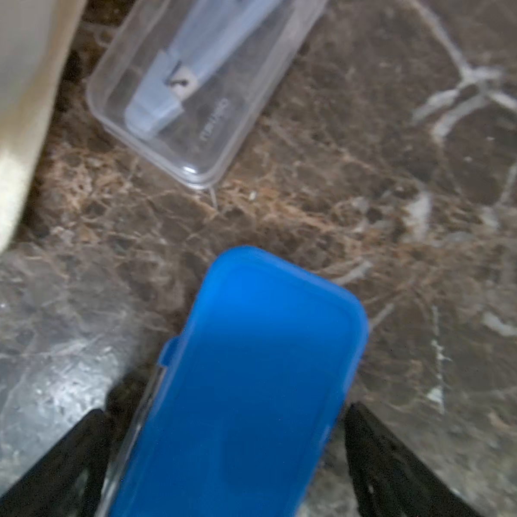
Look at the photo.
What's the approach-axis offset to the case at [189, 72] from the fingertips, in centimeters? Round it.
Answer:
Roughly 4 cm.
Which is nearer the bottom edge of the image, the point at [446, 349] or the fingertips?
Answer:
The fingertips.
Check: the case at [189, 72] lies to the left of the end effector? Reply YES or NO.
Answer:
YES.
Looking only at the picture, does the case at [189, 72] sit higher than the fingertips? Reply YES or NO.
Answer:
YES.
